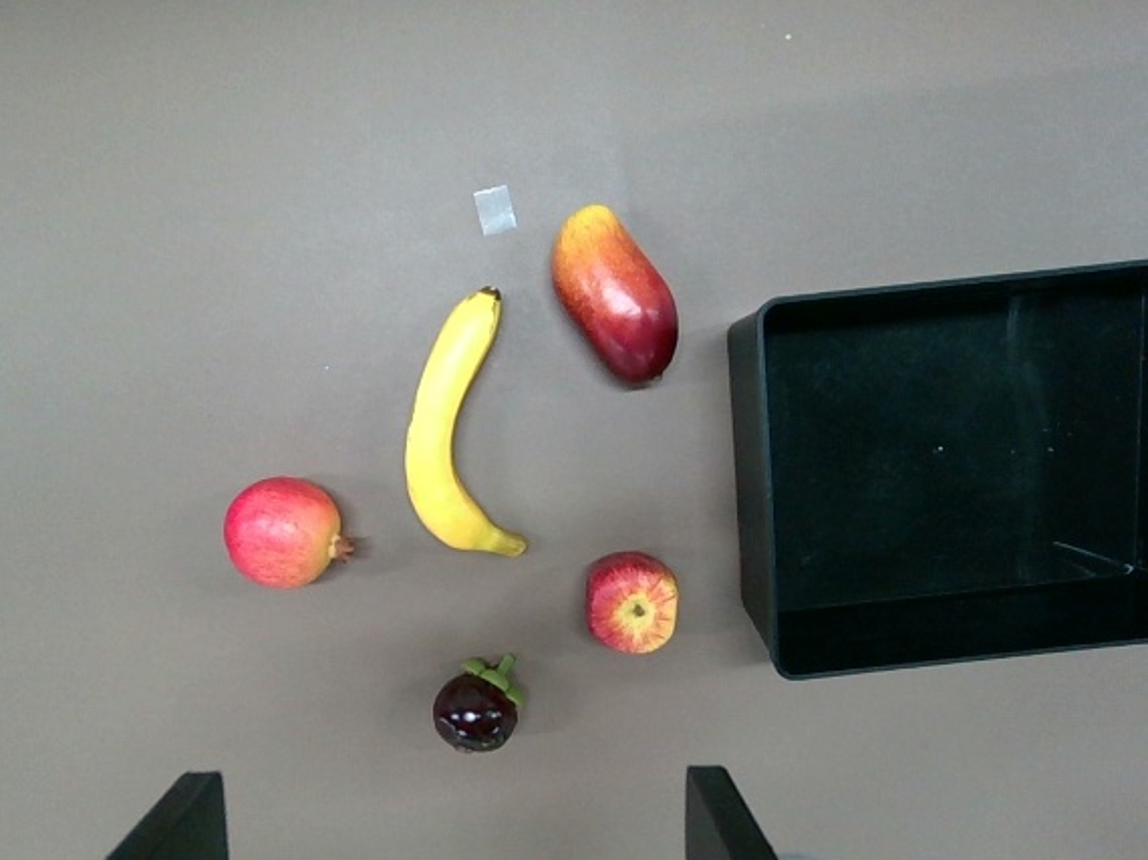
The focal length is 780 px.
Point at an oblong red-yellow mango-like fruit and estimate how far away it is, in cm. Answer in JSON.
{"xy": [613, 295], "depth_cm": 49.8}
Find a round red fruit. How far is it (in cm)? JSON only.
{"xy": [282, 532], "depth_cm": 51.1}
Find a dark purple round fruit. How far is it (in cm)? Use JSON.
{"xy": [478, 709], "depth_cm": 55.2}
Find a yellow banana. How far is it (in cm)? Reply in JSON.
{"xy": [444, 421], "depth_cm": 53.1}
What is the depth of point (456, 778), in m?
0.62
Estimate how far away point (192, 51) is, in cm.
52.0
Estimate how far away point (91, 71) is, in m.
0.52
